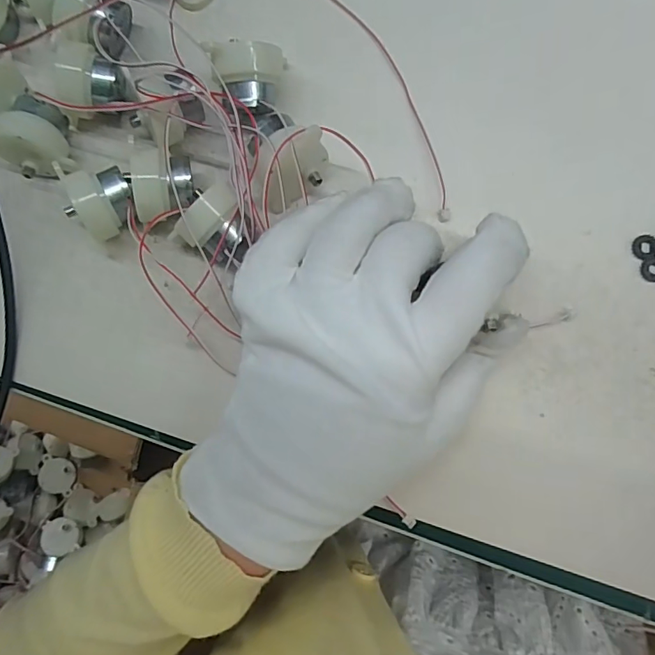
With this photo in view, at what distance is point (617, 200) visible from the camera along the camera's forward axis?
0.225 m

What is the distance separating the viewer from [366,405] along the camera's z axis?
0.176 meters

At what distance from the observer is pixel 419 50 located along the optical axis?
9.05 inches

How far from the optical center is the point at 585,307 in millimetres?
224

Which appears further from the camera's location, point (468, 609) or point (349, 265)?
point (468, 609)

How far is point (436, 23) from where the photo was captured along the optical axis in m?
0.230

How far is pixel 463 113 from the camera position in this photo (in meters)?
0.230

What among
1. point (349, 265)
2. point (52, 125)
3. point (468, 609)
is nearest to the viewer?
point (349, 265)

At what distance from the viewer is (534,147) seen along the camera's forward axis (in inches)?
9.02

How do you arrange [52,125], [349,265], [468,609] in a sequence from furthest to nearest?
[468,609], [52,125], [349,265]

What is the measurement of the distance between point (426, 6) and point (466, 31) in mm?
22

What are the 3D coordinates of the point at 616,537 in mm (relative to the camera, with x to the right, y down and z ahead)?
(124, 91, 223)

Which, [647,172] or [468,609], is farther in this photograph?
[468,609]

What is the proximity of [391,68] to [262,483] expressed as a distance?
193mm

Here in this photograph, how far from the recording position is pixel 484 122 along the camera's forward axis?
23.0 centimetres

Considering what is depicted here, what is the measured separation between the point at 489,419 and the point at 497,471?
0.076ft

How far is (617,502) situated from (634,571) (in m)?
0.030

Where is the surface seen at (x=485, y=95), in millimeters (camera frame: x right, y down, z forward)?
(72, -106, 229)

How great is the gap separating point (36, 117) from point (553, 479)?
0.933 ft

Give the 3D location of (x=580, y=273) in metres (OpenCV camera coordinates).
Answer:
(0.111, -0.024, 0.226)

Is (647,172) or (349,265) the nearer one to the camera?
(349,265)

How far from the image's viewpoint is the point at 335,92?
23.1 centimetres
